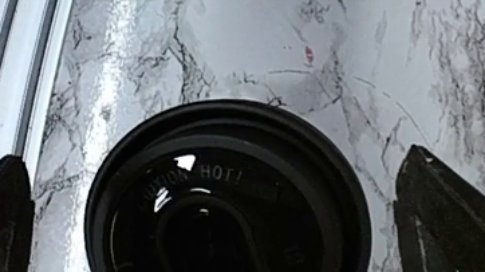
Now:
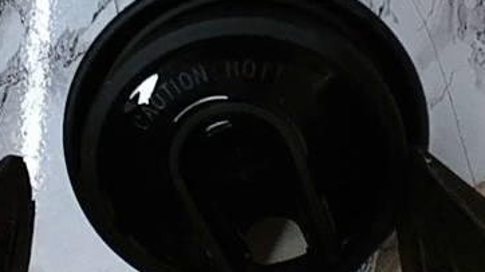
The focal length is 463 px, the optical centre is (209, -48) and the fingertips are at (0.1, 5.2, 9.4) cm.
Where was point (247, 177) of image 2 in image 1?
[211, 256]
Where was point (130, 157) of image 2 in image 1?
[127, 232]
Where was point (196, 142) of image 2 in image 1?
[177, 221]
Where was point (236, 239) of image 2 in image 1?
out of view
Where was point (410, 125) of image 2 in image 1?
[349, 232]
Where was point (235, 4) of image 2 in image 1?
[219, 126]
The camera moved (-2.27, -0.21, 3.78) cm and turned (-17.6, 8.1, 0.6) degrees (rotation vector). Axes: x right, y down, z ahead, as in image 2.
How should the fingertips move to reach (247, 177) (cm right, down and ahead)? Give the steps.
Same point in image 1: (211, 256)
Lens distortion: too large to triangulate
Estimated depth: about 8.8 cm
Right of the camera: about 0.8 cm
Down from the camera: about 4.7 cm
From the fingertips = (right, down, depth) - fingertips = (0.8, 4.7, 8.8) - (0.1, 5.2, 9.4) = (0.7, -0.5, -0.6) cm
Would closing now pinch that exact spot? yes
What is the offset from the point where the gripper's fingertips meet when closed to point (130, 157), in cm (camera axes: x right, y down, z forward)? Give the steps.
Same point in image 1: (127, 232)
Lens distortion: too large to triangulate
Estimated depth: about 9.0 cm
Right of the camera: about -1.7 cm
Down from the camera: about 4.3 cm
From the fingertips = (right, down, depth) - fingertips = (-1.7, 4.3, 9.0) - (0.1, 5.2, 9.4) = (-1.8, -0.9, -0.4) cm
Would closing now pinch that exact spot? yes
